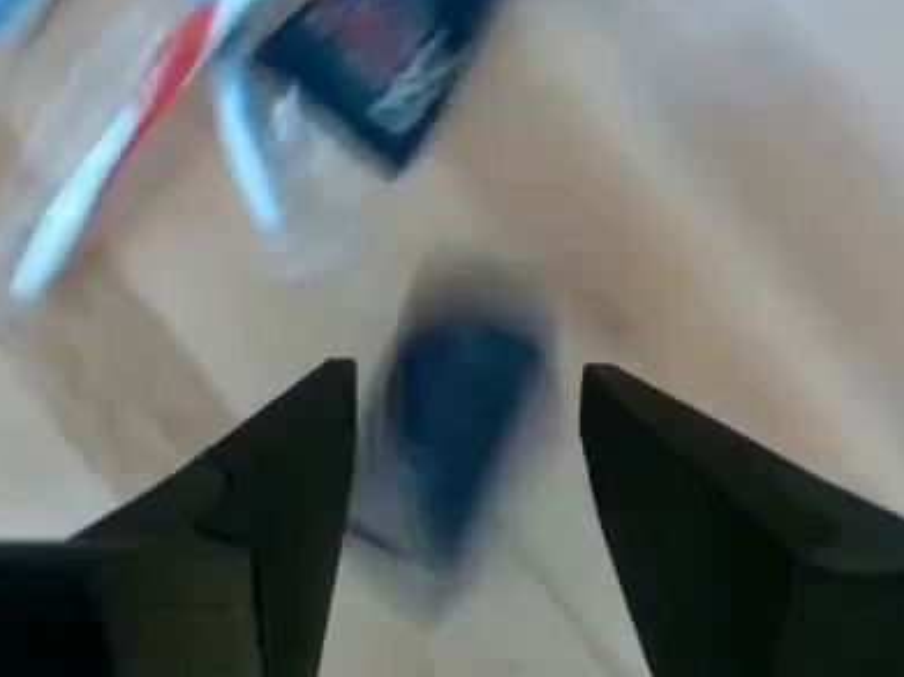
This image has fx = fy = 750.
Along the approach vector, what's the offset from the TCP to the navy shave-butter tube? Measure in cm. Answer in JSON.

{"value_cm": 8.7}

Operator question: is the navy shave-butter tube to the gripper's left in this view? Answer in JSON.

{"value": true}

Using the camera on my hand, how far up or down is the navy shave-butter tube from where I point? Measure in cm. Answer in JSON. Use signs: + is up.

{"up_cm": 4.2}

